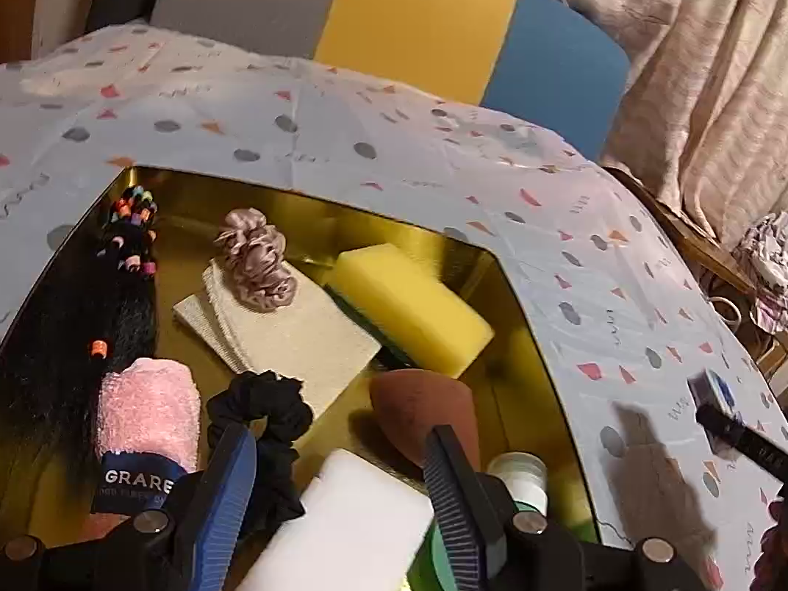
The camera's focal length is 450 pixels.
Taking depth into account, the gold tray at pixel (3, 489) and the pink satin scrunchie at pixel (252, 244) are 183 millimeters apart.
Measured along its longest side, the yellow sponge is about 103 millimeters.
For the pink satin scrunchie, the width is 35 millimeters.
